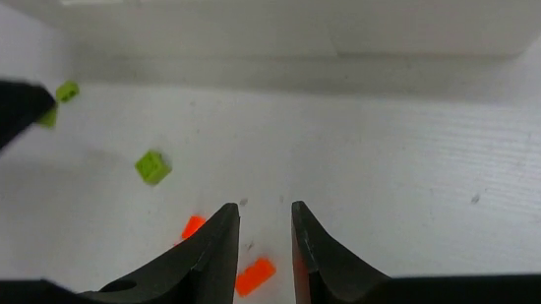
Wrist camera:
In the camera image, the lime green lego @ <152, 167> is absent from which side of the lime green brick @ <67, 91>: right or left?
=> left
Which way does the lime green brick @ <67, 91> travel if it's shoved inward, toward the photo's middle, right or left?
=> right
